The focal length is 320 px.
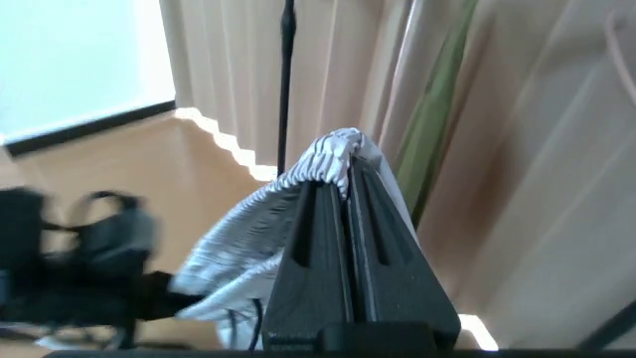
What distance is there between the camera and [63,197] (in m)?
1.260

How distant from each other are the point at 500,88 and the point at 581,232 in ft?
1.152

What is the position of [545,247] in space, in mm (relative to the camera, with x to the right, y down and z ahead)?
(525, 156, 736)

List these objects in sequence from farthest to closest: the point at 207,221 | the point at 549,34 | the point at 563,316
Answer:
the point at 207,221
the point at 563,316
the point at 549,34

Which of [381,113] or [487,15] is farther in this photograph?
[381,113]

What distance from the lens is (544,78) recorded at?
57.5 centimetres

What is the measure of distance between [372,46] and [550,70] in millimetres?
356

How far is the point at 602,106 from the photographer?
0.544m

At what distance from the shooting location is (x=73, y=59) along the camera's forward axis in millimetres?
1568

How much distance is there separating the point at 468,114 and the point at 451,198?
0.759ft

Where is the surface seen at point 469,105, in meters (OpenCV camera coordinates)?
(0.324, -0.153, 0.680)

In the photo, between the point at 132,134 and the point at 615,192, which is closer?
the point at 615,192

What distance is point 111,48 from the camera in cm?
165.0

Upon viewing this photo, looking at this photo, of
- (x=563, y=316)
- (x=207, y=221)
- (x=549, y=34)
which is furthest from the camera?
(x=207, y=221)

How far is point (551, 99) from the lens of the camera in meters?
0.584

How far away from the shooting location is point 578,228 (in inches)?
26.35

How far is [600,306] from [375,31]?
0.808 metres

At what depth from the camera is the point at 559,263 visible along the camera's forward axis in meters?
0.735

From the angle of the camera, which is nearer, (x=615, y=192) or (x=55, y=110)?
(x=615, y=192)

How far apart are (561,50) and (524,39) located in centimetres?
6.1

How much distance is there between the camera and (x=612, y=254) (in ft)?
2.166

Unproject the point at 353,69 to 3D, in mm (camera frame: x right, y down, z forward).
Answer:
(95, -275, 816)

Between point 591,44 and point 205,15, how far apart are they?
1006 mm
